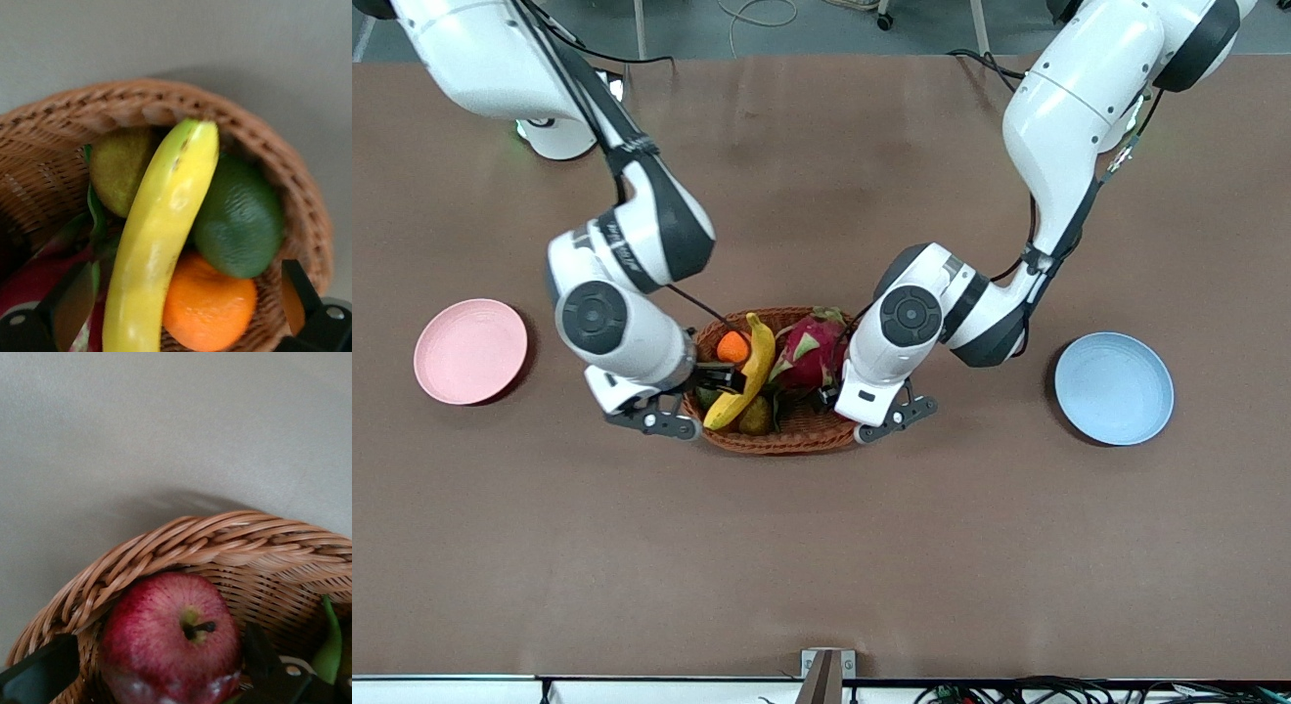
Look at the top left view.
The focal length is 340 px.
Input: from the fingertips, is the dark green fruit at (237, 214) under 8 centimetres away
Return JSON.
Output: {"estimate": true}
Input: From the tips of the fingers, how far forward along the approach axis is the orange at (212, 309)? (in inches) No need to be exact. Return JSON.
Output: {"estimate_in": 2}
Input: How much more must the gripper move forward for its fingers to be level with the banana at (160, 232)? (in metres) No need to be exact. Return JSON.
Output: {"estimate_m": 0.03}
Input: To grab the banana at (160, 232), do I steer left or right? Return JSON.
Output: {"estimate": "left"}
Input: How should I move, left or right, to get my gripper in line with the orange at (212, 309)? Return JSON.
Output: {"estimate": "right"}
